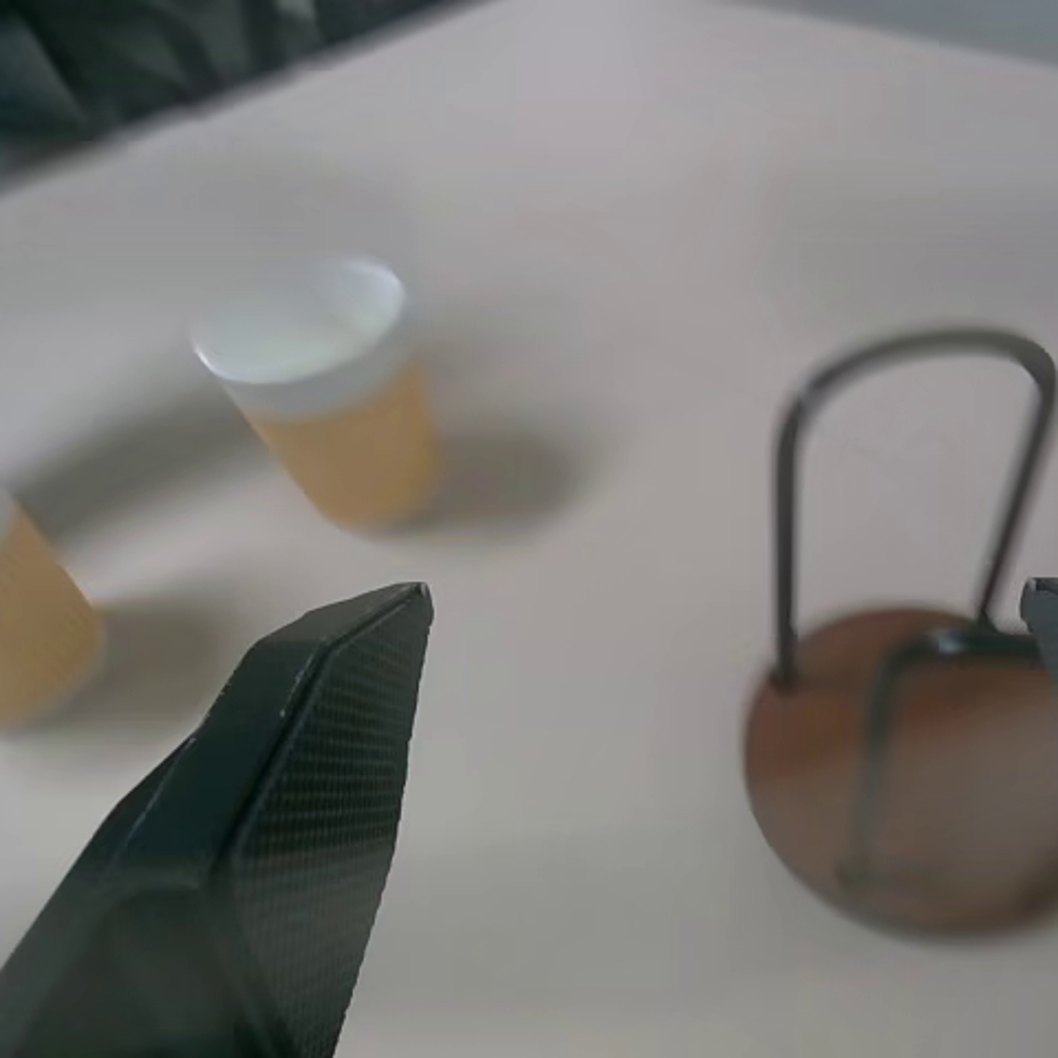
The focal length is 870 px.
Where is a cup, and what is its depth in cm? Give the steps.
Pixel: (311, 358)
Edge pixels: (264, 438), (415, 362)
Size in pixels = √((415 − 264)² + (438 − 362)²) = 169 px
Actual size ≈ 6.1 cm
Depth = focal length × actual size / size in pixels = 870 × 6.1 / 169 = 31.4 cm
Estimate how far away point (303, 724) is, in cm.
6.8
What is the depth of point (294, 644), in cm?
7.6
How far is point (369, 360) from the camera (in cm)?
29.6
